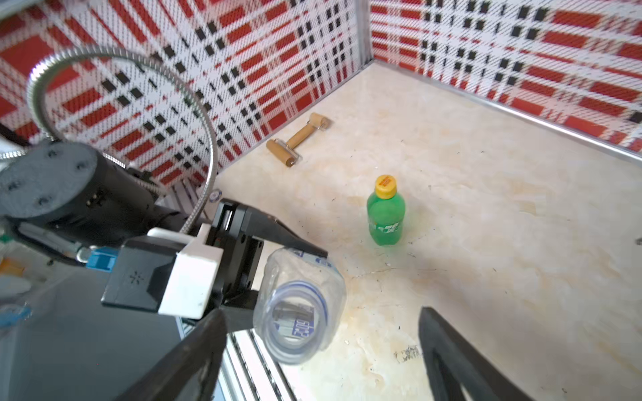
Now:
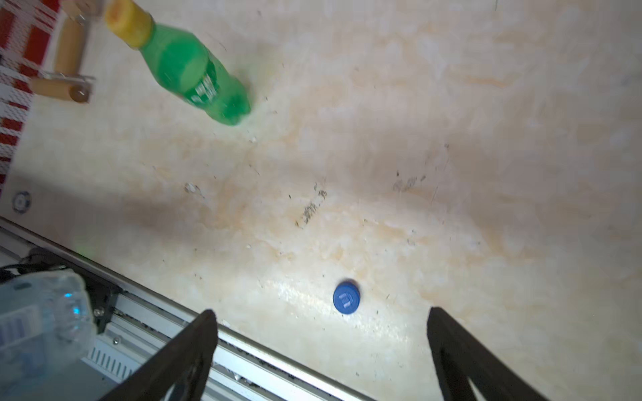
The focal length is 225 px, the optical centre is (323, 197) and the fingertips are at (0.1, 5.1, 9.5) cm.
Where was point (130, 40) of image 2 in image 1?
[382, 195]
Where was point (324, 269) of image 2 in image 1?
out of view
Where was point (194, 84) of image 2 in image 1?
[387, 222]
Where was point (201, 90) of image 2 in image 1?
[388, 227]
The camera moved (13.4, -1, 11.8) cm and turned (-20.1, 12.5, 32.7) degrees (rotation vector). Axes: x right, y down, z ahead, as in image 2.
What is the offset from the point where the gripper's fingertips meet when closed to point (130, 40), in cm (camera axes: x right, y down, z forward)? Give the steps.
In image 1: (382, 195)
Lens distortion: small
Corrected for the turn = (382, 195) rotated by (20.1, -12.5, -32.7) degrees = (303, 97)
Parallax in x = 303 - 130 = 173 px
Pixels from centre = 303 - 323 = -20 px
Depth = (focal length * move right - pixels from centre * move ahead) / parallax = (225 * 13.4 - (-20) * 11.8) / 173 = (3015 - (-236)) / 173 = 3251 / 173 = 18.8 cm
Right of the camera ~ -16.2 cm
Down from the camera ~ -12.2 cm
Offset = (right, down, depth) - fingertips = (-16.2, -12.2, 18.8) - (0.1, 5.1, 9.5) = (-16.3, -17.3, 9.3) cm
Is that point where the fingertips would close? no
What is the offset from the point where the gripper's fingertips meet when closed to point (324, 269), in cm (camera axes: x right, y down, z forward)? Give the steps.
In image 1: out of view, so can't triangulate
Depth ~ 28.5 cm
Right of the camera ~ 0.1 cm
Down from the camera ~ 8.5 cm
Offset = (right, down, depth) - fingertips = (0.1, 8.5, 28.5) - (0.1, 5.1, 9.5) = (0.0, 3.4, 19.0) cm
Is that point where the fingertips would close? no
